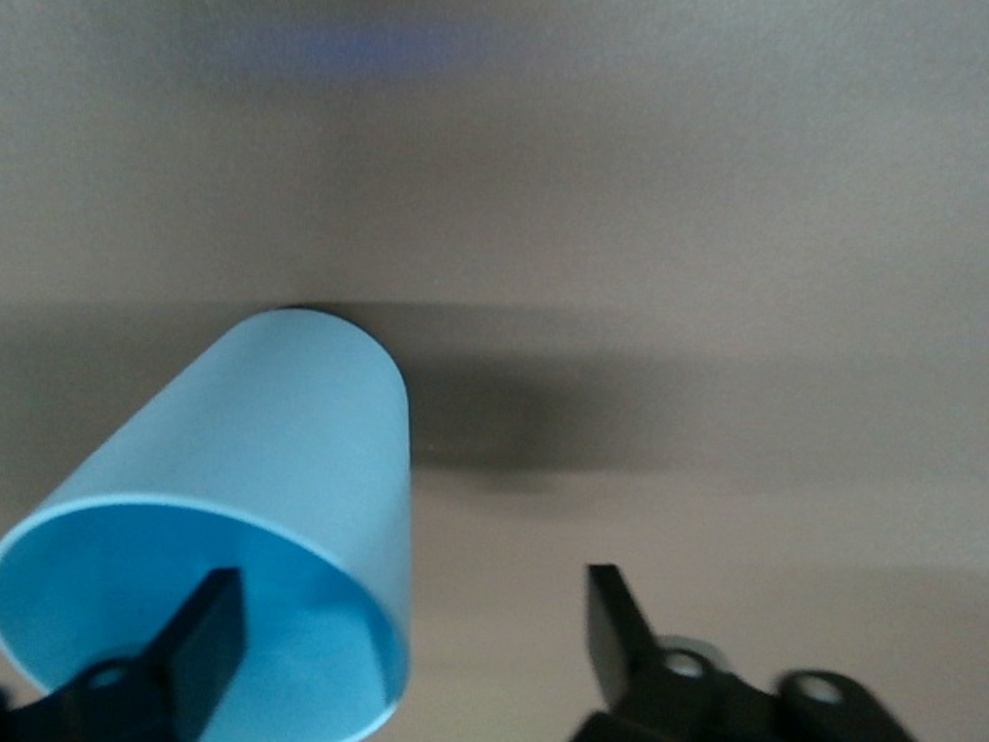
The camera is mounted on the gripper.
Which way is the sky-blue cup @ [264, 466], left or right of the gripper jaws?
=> Left
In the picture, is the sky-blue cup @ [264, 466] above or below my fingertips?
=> Above
